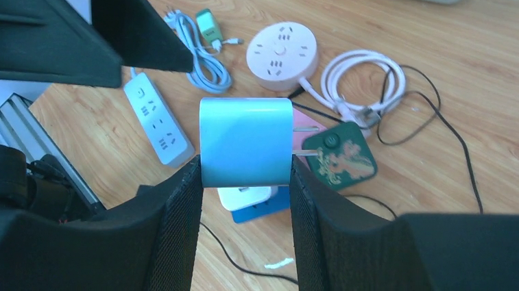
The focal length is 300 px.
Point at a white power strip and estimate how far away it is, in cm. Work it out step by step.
Position in the image: (173, 148)
Opposite edges: (144, 129), (171, 112)
Apparent size = sqrt((171 - 144)^2 + (129 - 112)^2) = 32 px
Physical size: about 4.6 cm
Distance = focal length * physical size / apparent size = 300 * 4.6 / 32 = 43.1 cm
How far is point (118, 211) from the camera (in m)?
0.080
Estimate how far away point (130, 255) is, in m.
0.062
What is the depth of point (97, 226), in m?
0.061
